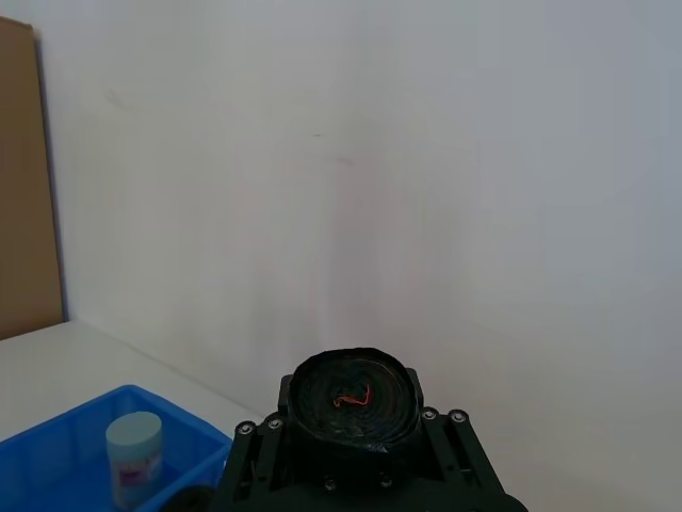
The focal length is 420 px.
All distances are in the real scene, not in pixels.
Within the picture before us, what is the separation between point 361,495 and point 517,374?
0.306 meters

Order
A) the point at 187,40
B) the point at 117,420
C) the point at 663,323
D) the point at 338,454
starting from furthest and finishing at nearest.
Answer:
the point at 187,40
the point at 117,420
the point at 663,323
the point at 338,454

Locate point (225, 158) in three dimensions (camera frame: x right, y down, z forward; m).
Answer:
(-0.137, -0.118, 0.505)

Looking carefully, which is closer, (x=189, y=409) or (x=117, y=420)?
(x=117, y=420)

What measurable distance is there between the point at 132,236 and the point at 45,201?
0.225 m

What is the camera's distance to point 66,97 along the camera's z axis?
25.97 inches

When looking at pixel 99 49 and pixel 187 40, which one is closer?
pixel 187 40

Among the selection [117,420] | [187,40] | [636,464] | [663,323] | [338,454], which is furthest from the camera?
[187,40]

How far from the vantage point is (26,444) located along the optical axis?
0.399 metres

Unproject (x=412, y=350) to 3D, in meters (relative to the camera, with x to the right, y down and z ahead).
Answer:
(0.074, 0.094, 0.420)

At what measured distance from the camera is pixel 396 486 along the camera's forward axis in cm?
11.1

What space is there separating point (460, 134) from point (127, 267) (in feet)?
1.798

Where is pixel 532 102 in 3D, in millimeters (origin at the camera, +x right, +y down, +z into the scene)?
(149, -119, 323)

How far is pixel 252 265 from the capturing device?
0.516m

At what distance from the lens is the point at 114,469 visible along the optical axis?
1.286ft

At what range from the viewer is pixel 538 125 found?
1.062 ft

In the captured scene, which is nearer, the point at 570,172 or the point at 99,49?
the point at 570,172

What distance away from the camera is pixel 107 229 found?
26.47 inches

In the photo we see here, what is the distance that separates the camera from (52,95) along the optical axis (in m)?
0.681

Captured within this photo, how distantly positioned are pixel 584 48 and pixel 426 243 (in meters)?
0.191

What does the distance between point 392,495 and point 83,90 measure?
73.3 centimetres

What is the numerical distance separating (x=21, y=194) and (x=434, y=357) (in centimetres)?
71.4

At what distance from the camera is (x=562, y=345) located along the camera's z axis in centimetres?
34.5
